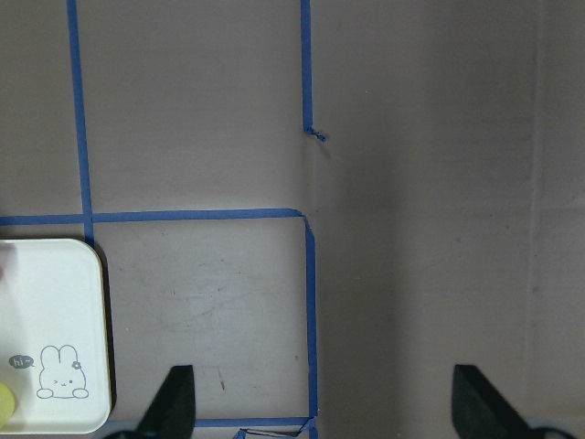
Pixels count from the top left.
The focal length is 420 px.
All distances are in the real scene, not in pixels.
- Checking: how far is the spot at pixel (488, 265) from the spot at pixel (385, 289)?
- Estimated: 11.5 cm.
- How far is the spot at pixel (385, 289) from me, looking through this camera?
- Close to 46.5 cm.
- what is distance of the spot at pixel (522, 188) to the camera
- Somewhere near 45.2 cm.
